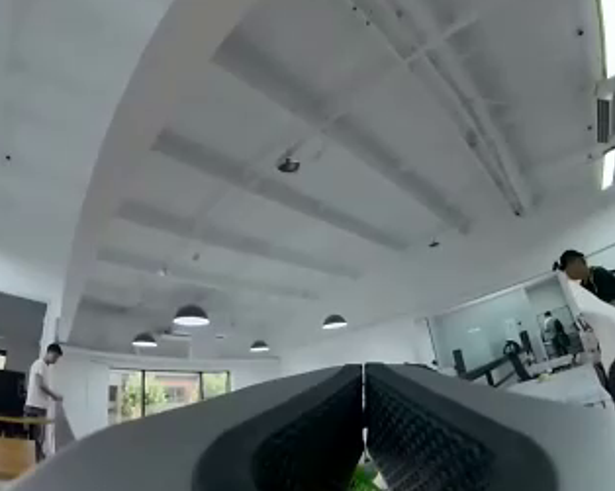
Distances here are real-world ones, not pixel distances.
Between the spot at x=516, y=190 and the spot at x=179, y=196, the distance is 16.3ft.
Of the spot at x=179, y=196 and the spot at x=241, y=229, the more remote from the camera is the spot at x=241, y=229.
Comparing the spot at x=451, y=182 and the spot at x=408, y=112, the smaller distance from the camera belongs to the spot at x=408, y=112.
